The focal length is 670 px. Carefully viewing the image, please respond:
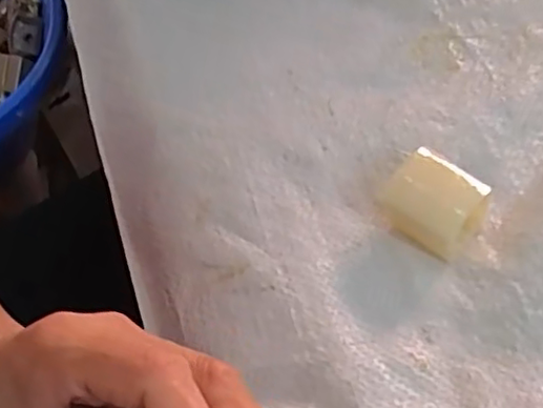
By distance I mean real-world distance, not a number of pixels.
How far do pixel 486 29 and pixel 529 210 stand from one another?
0.128m

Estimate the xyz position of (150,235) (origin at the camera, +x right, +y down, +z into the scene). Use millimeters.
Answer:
(-64, 16, 350)

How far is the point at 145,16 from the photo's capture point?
0.415 metres

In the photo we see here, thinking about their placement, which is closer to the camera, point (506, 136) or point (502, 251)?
point (502, 251)

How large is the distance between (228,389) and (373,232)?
6.02 inches

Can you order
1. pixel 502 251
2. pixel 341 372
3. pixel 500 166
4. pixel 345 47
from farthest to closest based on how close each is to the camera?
pixel 345 47 → pixel 500 166 → pixel 502 251 → pixel 341 372

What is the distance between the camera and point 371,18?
0.410 m

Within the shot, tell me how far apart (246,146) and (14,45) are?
1.155ft

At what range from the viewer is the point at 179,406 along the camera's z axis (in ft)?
0.577

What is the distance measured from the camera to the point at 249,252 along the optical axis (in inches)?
12.45

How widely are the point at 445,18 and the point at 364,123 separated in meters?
0.095

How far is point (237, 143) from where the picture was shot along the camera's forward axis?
350 millimetres

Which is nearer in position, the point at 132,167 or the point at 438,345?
the point at 438,345

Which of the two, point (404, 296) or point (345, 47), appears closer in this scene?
point (404, 296)

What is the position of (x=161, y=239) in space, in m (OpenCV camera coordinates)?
(-0.057, 0.018, 0.342)

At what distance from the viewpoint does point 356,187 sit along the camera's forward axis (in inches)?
13.39

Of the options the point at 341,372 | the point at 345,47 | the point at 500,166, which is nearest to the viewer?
the point at 341,372

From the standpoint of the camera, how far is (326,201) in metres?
0.335

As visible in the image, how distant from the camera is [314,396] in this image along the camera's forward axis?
279mm

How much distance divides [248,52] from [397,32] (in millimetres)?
88

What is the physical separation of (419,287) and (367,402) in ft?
0.206

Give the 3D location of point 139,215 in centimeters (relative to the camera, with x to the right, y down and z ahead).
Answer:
(-7.3, 0.6, 36.3)

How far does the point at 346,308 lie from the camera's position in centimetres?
30.0
